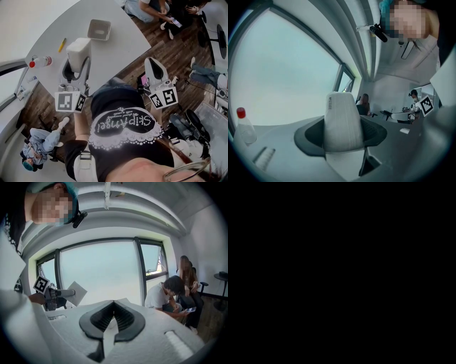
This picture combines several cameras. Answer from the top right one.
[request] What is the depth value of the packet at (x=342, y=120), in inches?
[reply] about 3 in
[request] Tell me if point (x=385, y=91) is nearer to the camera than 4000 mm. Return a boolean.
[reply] true
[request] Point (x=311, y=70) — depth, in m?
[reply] about 0.69 m
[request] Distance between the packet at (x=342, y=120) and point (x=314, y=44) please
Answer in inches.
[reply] about 38 in
